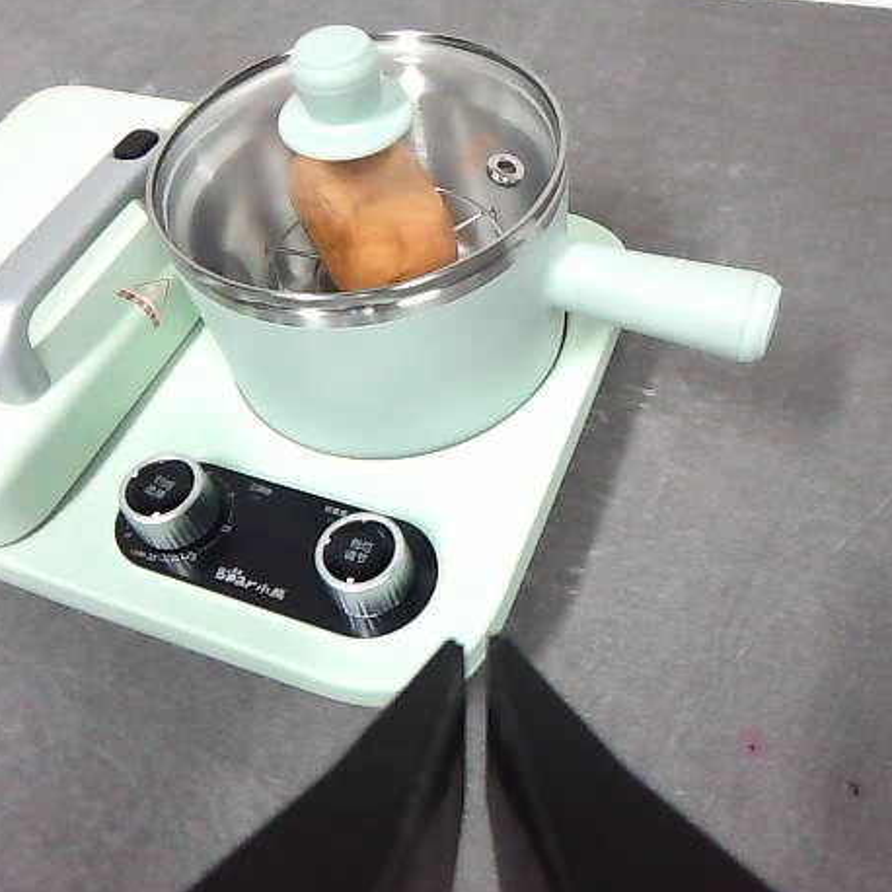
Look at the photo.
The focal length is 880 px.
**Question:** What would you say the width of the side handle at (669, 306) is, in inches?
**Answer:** 1.1 in.

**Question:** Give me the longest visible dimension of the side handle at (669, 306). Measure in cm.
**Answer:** 8.3 cm.

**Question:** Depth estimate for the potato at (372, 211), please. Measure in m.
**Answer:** 0.328 m.

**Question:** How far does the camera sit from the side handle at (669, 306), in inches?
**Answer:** 12.5 in.

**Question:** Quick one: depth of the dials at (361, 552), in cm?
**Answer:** 31.4 cm.

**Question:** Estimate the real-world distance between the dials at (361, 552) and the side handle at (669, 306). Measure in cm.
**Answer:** 14.2 cm.

